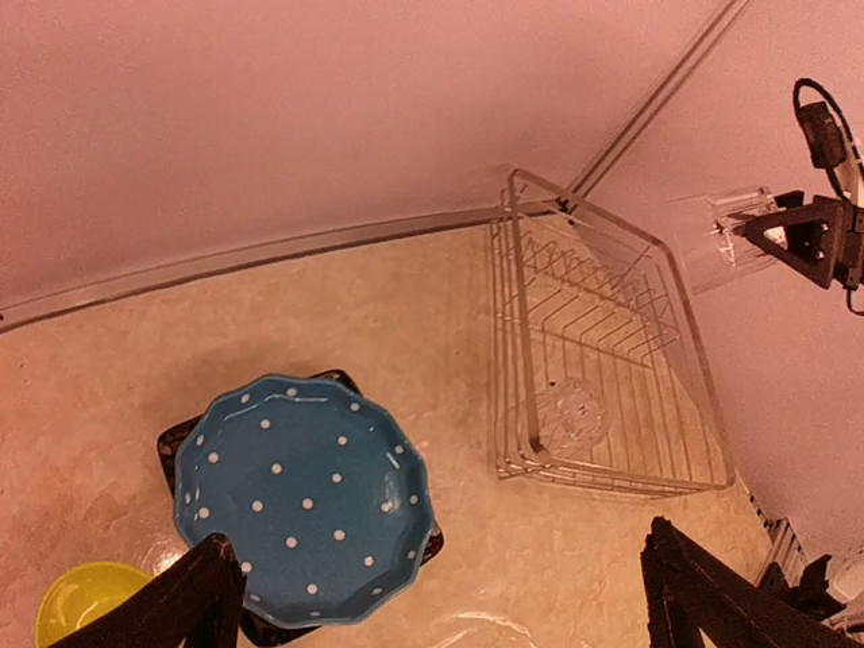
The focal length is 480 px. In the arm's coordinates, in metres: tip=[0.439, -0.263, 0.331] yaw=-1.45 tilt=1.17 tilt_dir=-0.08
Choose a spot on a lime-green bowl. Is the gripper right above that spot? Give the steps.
Lime-green bowl: pixel (91, 587)
Going straight down, the gripper lands at: (285, 611)
Offset right in the picture: about -0.136 m
Offset up in the picture: about -0.012 m, after correcting for the viewing angle (in raw pixels, the point is above the landing spot)
Picture right, in the arm's axes = (cos(yaw), sin(yaw)) = (cos(-1.45), sin(-1.45)) = (0.121, -0.993)
Picture up, in the arm's axes = (-sin(yaw), cos(yaw)) = (0.993, 0.121)
Move = offset right * picture right + offset up * picture up = -0.136 * (0.121, -0.993) + (-0.012) * (0.993, 0.121) = (-0.028, 0.134) m
New position = tip + move = (0.439, -0.263) + (-0.028, 0.134) = (0.411, -0.129) m
Length of the move = sqrt((-0.028)^2 + 0.134^2) = 0.137 m
Lined up (within 0.02 m)? 0.137 >= 0.02, so no
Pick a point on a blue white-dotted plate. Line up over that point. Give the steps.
Blue white-dotted plate: pixel (294, 466)
Going straight down, the gripper lands at: (285, 611)
Offset right in the picture: about -0.002 m
Offset up in the picture: about 0.112 m
Picture right, in the arm's axes = (cos(yaw), sin(yaw)) = (cos(-1.45), sin(-1.45)) = (0.121, -0.993)
Picture up, in the arm's axes = (-sin(yaw), cos(yaw)) = (0.993, 0.121)
Move = offset right * picture right + offset up * picture up = -0.002 * (0.121, -0.993) + 0.112 * (0.993, 0.121) = (0.111, 0.016) m
New position = tip + move = (0.439, -0.263) + (0.111, 0.016) = (0.550, -0.247) m
Length of the move = sqrt(0.111^2 + 0.016^2) = 0.112 m
Already lined up (within 0.02 m)? 0.112 >= 0.02, so no
